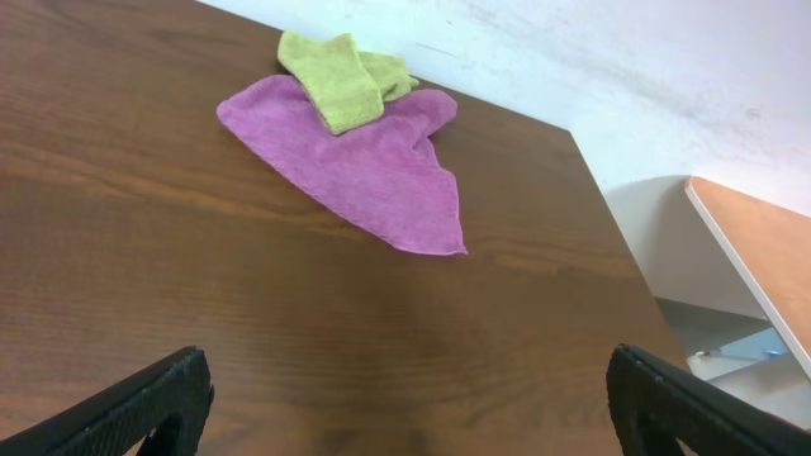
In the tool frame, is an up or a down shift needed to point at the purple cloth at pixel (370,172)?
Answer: down
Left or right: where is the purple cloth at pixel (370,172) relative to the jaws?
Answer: left
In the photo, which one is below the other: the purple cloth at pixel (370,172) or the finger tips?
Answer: the finger tips
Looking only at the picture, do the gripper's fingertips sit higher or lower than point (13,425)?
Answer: higher
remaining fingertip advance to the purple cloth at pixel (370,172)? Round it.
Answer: about 39 cm
